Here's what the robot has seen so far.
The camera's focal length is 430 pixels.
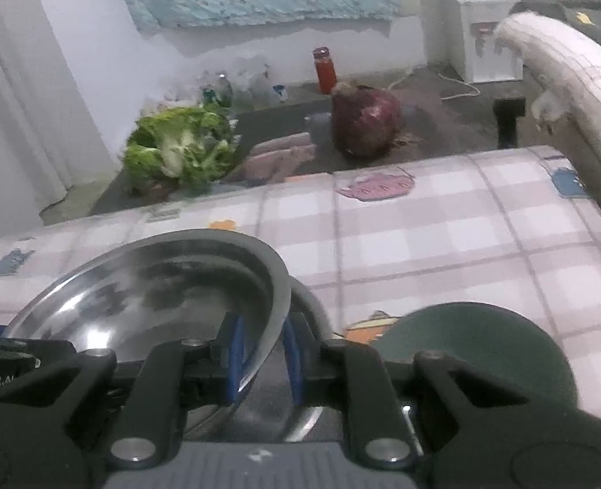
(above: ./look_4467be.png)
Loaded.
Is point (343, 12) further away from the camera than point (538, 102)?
Yes

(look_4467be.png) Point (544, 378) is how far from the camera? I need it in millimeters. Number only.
178

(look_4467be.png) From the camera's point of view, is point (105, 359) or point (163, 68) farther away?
point (163, 68)

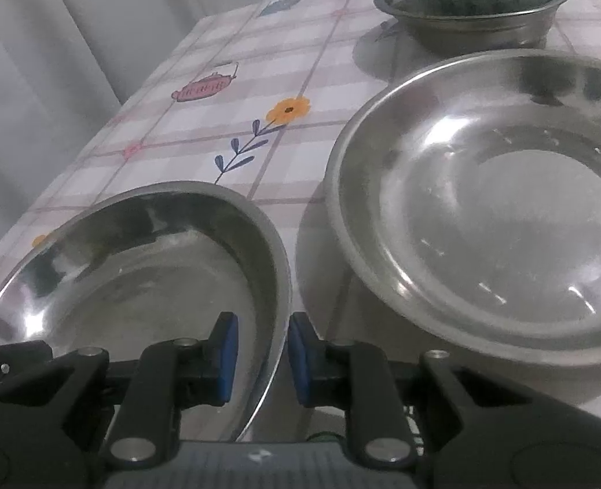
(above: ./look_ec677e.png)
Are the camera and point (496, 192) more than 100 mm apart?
Yes

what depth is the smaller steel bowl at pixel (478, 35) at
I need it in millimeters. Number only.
255

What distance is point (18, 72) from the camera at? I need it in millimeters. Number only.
975

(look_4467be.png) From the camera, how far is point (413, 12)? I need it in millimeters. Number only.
1676

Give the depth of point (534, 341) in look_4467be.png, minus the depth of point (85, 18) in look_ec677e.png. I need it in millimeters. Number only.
-945

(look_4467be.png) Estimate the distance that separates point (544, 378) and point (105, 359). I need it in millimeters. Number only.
189

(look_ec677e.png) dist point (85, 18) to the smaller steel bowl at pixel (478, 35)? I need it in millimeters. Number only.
1339

